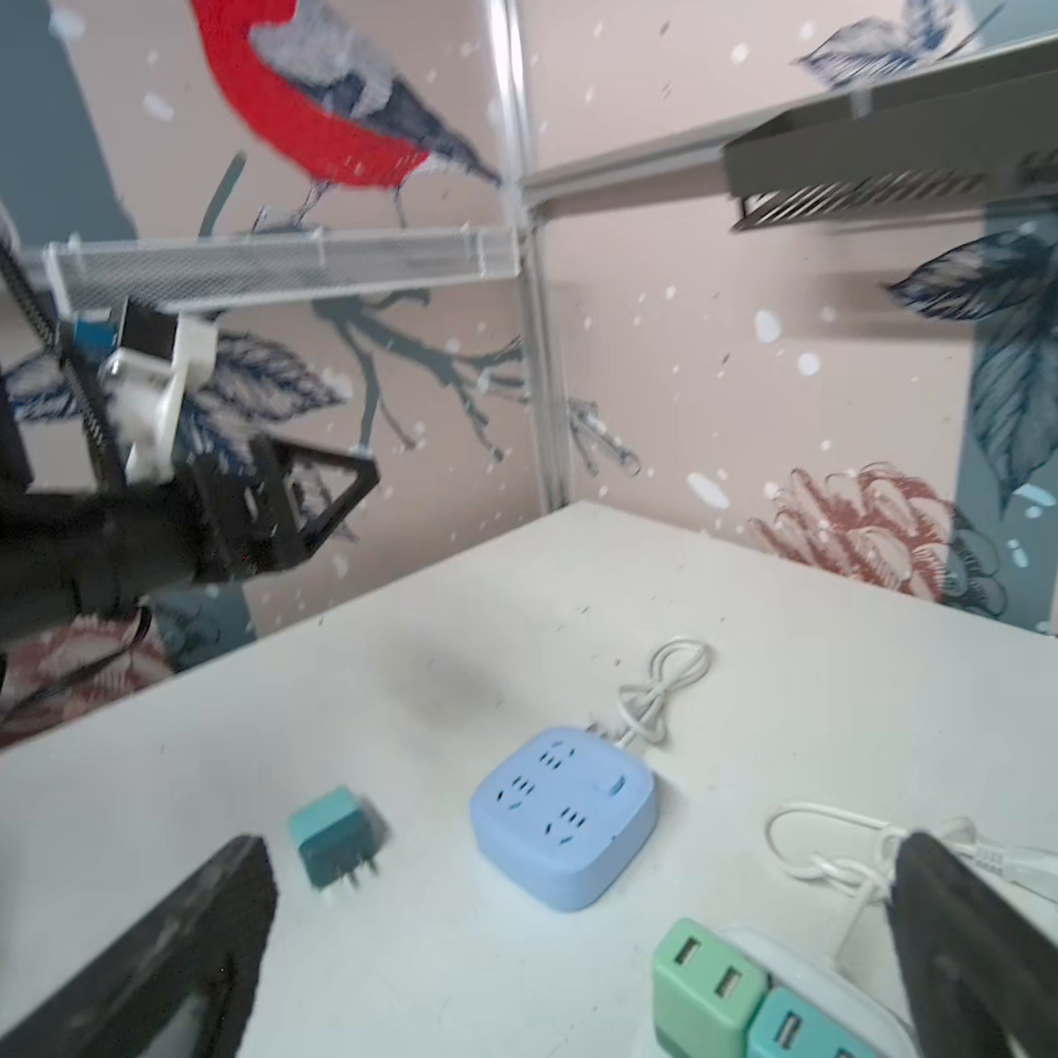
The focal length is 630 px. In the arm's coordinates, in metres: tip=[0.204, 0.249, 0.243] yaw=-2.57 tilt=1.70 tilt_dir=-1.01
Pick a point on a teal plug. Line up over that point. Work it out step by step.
Teal plug: at (328, 827)
Going straight down, the gripper lands: below the image
Error right in the image ≈ -0.171 m
Error up in the image ≈ 0.233 m
Image right, in the arm's axes = (cos(yaw), sin(yaw)) = (cos(-2.57), sin(-2.57)) = (-0.841, -0.541)
Image up, in the arm's axes = (-sin(yaw), cos(yaw)) = (0.541, -0.841)
Move = error right × image right + error up × image up = -0.171 × (-0.841, -0.541) + 0.233 × (0.541, -0.841) = (0.270, -0.103) m
New position = tip + move = (0.204, 0.249) + (0.270, -0.103) = (0.474, 0.146) m
Length of the move = √(0.270² + (-0.103)²) = 0.289 m
Already lined up (within 0.02 m)? 0.289 ≥ 0.02, so no
